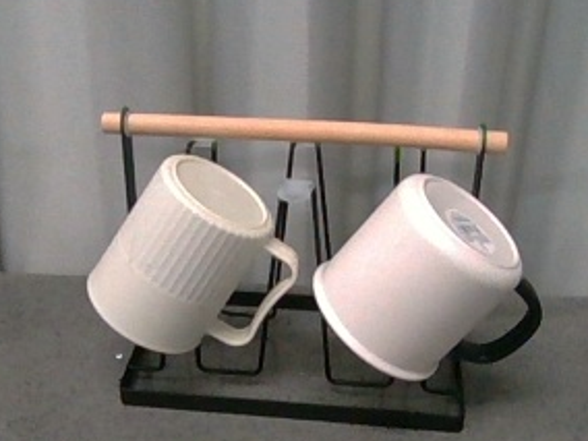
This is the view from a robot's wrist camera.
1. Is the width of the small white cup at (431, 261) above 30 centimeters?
no
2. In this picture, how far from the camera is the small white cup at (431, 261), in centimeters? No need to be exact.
44
